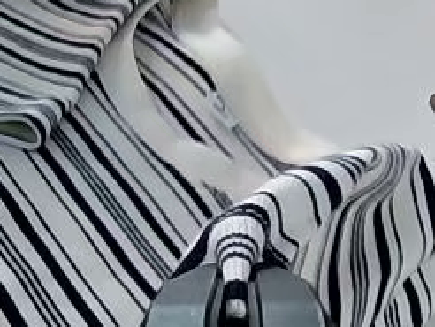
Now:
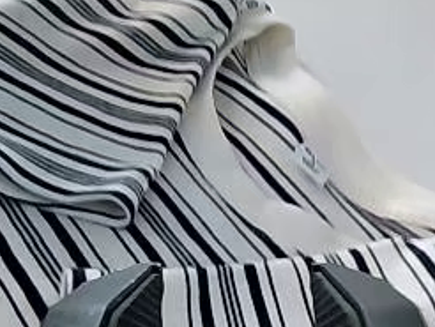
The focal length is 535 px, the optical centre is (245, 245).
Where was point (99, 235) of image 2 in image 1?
[12, 156]
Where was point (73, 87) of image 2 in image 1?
out of view
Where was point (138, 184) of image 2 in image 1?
[52, 112]
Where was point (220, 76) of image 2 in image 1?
[141, 27]
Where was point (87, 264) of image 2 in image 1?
out of view
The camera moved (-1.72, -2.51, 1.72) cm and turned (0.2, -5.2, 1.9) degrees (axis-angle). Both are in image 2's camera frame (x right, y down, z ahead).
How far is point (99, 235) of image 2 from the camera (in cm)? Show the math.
Match in image 1: (12, 156)
Lens distortion: small
With the camera's turn undone = (12, 156) rotated by (-0.2, 5.2, -1.9) degrees = (65, 168)
Shift in y = 168 - 235 = -67 px
Pixels from centre = 168 - 245 = -77 px
Depth = (focal length · move down - pixels from centre · move ahead) / shift = (535 · (-2.51) - (-77) · 1.72) / (-67) = (-1342.85 - (-132.44)) / (-67) = -1210.41 / (-67) = 18.1 cm
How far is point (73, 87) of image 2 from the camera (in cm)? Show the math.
Match in image 1: out of view, so can't triangulate
Depth by eye ≈ 19.4 cm
